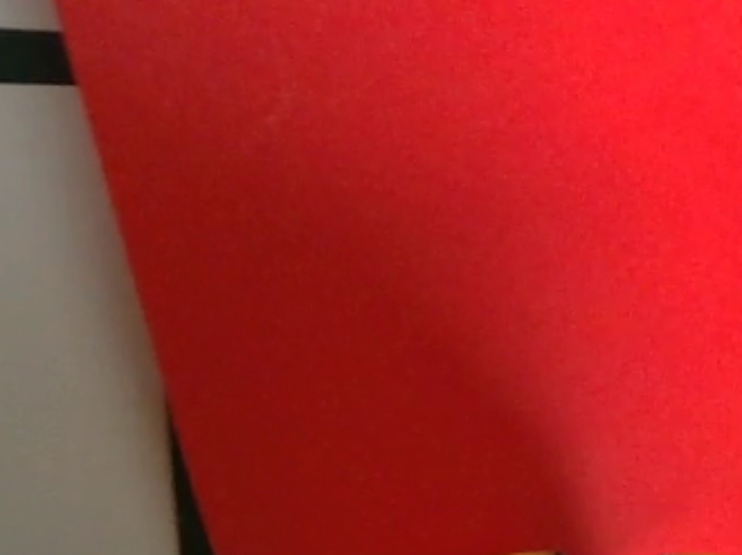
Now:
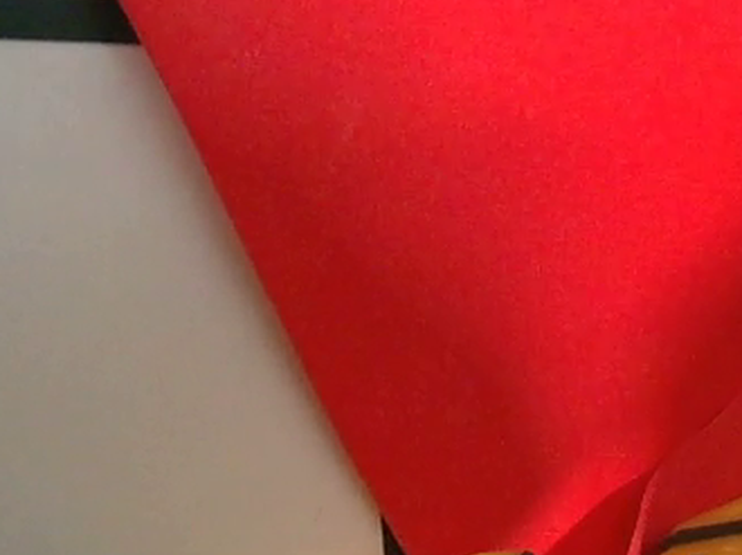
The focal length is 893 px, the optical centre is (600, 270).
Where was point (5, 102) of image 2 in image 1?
out of view
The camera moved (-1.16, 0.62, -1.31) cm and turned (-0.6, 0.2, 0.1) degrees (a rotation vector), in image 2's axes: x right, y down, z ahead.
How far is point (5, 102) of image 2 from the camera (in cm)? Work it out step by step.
In image 1: out of view, so can't triangulate
Depth ~ 6.8 cm
